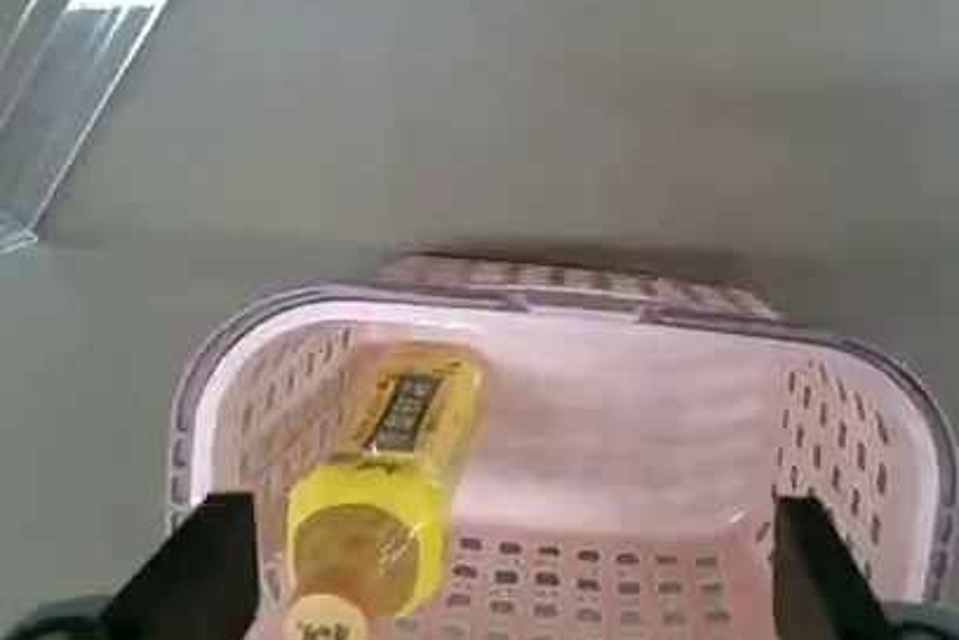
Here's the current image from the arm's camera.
Give me the side offset to the pink basket at (x=598, y=627), measured from the fingertips. Measure in inches. Answer in JSON. Use signs: + is right.
Answer:
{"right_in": 0.7}
From the wrist camera's point of view, how high or low is the pink basket at (x=598, y=627) relative to the gripper's aim? Measure in inches. Answer in JSON. Use signs: + is down.
Answer:
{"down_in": 7.3}
The pink basket at (x=598, y=627) — how far ahead of the fingertips along the approach axis? Measure in inches. Answer in JSON.
Answer:
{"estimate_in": 10.5}
